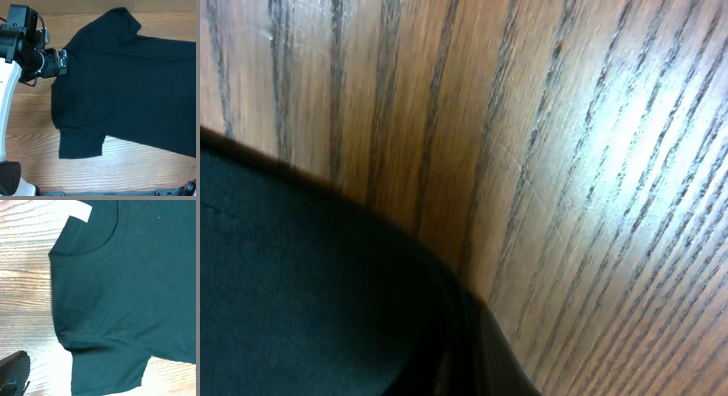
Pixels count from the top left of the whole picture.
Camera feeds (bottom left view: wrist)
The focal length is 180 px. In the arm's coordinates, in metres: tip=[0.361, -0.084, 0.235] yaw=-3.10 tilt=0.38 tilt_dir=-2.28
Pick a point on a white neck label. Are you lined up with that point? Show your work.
White neck label: at (78, 210)
Going straight down, the gripper lands at: (79, 293)
Offset right in the picture ≈ 0.000 m
Offset up in the picture ≈ 0.145 m
Picture right, in the arm's axes = (cos(yaw), sin(yaw)) = (cos(-3.10), sin(-3.10)) = (-0.999, -0.042)
Picture up, in the arm's axes = (-sin(yaw), cos(yaw)) = (0.042, -0.999)
Move = offset right × picture right + offset up × picture up = 0.000 × (-0.999, -0.042) + 0.145 × (0.042, -0.999) = (0.006, -0.145) m
Target = tip + move = (0.361, -0.084) + (0.006, -0.145) = (0.367, -0.229) m
Length of the move = √(0.006² + (-0.145)²) = 0.145 m
Lined up (within 0.02 m)? 0.145 ≥ 0.02, so no
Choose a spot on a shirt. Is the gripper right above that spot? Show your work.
Shirt: at (168, 281)
Going straight down, the gripper lands at: (79, 293)
Offset right in the picture ≈ 0.182 m
Offset up in the picture ≈ 0.019 m
Picture right, in the arm's axes = (cos(yaw), sin(yaw)) = (cos(-3.10), sin(-3.10)) = (-0.999, -0.042)
Picture up, in the arm's axes = (-sin(yaw), cos(yaw)) = (0.042, -0.999)
Move = offset right × picture right + offset up × picture up = 0.182 × (-0.999, -0.042) + 0.019 × (0.042, -0.999) = (-0.181, -0.027) m
Target = tip + move = (0.361, -0.084) + (-0.181, -0.027) = (0.180, -0.111) m
Length of the move = √((-0.181)² + (-0.027)²) = 0.183 m
Lined up (within 0.02 m)? 0.183 ≥ 0.02, so no
